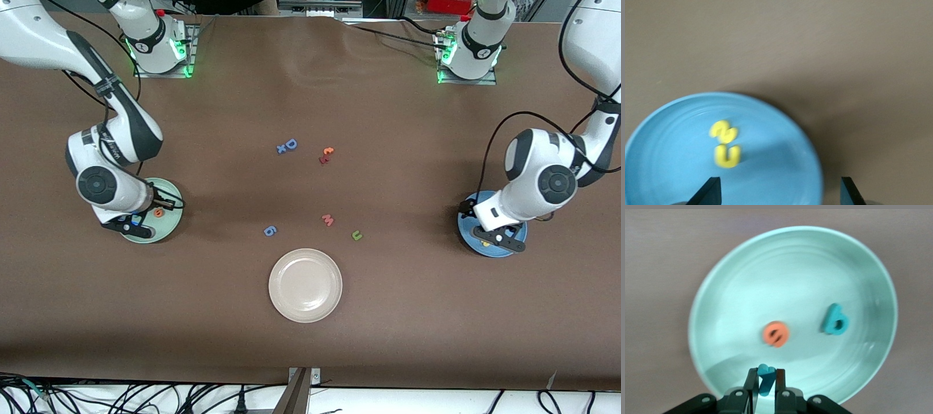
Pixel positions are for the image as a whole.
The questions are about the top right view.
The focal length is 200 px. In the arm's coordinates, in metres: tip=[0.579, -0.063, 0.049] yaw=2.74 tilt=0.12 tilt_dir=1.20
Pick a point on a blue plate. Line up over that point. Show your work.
Blue plate: pixel (667, 186)
Going straight down, the gripper lands at: (784, 155)
Offset right in the image: about -0.126 m
Offset up in the image: about -0.033 m
Image right, in the arm's axes = (cos(yaw), sin(yaw)) = (cos(2.74), sin(2.74)) = (-0.920, 0.391)
Image up, in the arm's axes = (-sin(yaw), cos(yaw)) = (-0.391, -0.920)
Move = offset right * image right + offset up * image up = -0.126 * (-0.920, 0.391) + (-0.033) * (-0.391, -0.920) = (0.129, -0.019) m
Goal = tip + move = (0.579, -0.063) + (0.129, -0.019) = (0.708, -0.082) m
Distance to move = sqrt(0.129^2 + (-0.019)^2) = 0.130 m
Lined up to begin with (within 0.02 m)? 0.130 >= 0.02, so no
